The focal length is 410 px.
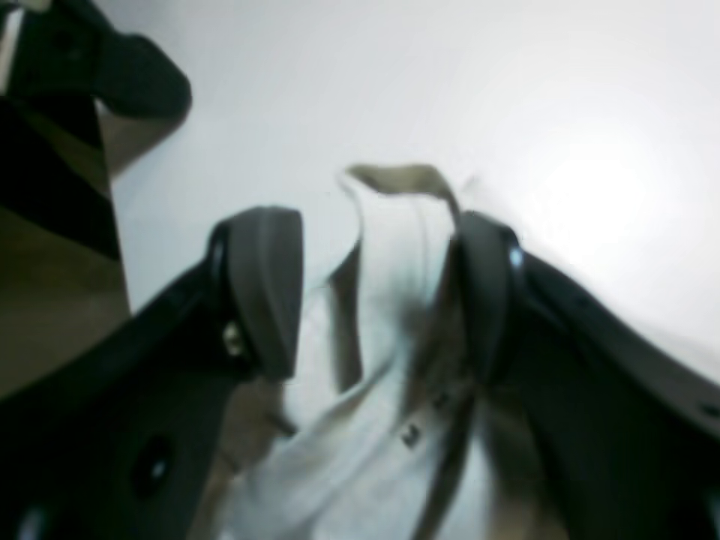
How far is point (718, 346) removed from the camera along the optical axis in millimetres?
139

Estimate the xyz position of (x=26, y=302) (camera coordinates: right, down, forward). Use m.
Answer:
(-0.985, 0.097, 1.256)

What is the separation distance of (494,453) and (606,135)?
13.8 centimetres

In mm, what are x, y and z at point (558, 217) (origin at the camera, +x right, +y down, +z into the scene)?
(82, -22, 165)

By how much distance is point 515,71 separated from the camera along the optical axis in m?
0.19

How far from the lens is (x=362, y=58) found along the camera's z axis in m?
0.21

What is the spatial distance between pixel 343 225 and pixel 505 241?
108 millimetres

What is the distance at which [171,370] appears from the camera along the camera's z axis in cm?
7.1

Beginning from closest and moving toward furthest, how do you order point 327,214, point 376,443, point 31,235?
point 376,443, point 327,214, point 31,235

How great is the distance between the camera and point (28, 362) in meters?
1.20

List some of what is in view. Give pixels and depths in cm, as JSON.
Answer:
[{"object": "t-shirt", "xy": [393, 256], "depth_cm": 16.1}]

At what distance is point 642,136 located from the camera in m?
0.17

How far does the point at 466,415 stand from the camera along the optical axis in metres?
0.14

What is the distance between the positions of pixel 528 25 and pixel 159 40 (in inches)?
8.23

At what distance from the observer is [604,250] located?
157 millimetres

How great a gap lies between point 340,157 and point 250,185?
0.05 metres

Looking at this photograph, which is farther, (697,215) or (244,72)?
(244,72)

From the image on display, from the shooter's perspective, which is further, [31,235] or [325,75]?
[31,235]
